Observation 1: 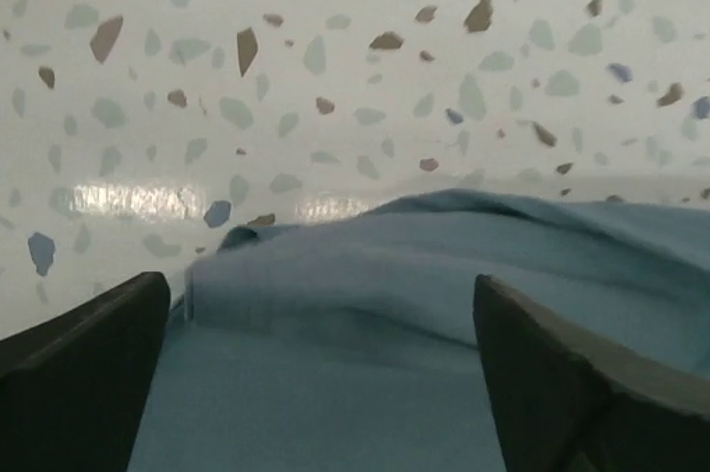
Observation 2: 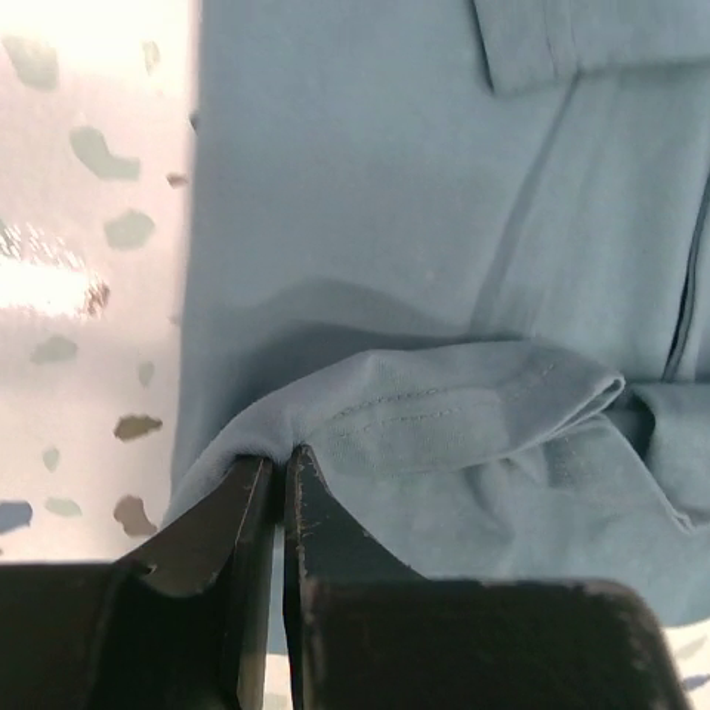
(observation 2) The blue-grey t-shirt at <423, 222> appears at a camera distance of 0.18 meters.
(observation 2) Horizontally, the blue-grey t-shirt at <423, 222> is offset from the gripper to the right.
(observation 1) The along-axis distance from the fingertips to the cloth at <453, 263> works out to 0.07 meters.
